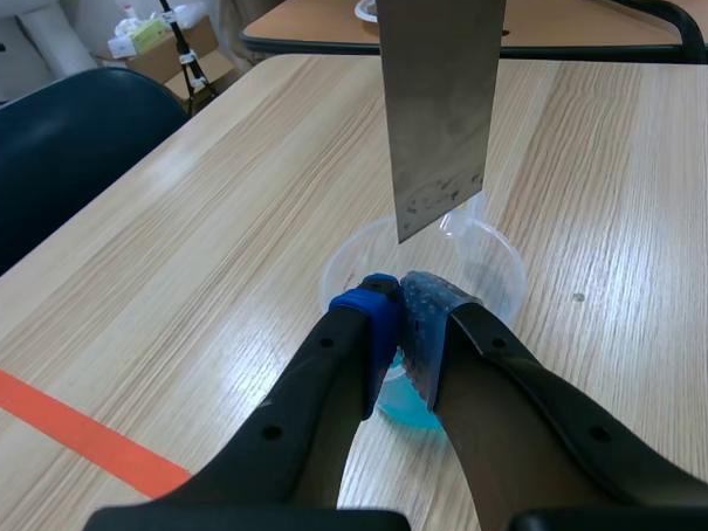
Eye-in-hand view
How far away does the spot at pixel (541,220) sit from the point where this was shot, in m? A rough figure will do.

0.34 m, roughly.

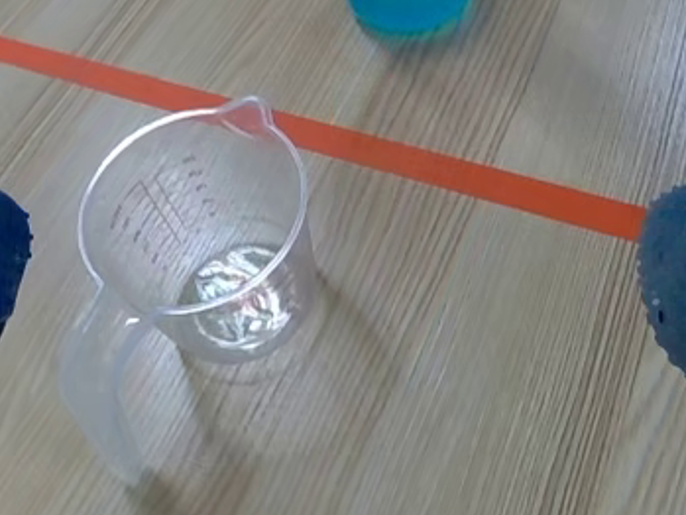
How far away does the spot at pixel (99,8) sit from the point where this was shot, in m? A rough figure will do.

0.50 m, roughly.

